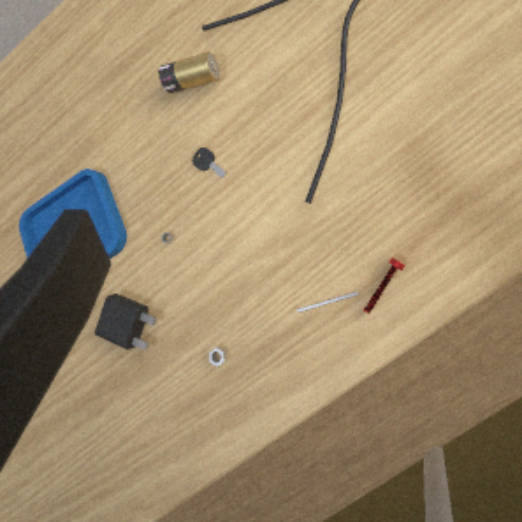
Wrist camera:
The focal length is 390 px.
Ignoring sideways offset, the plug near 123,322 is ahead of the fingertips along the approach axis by 11.4 cm.
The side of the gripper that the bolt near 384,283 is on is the right.
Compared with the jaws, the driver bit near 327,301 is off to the right.
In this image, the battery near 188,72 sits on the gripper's left.
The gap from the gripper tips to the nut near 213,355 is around 26.6 cm.
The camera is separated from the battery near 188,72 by 35.4 cm.
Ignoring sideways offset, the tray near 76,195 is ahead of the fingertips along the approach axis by 23.3 cm.
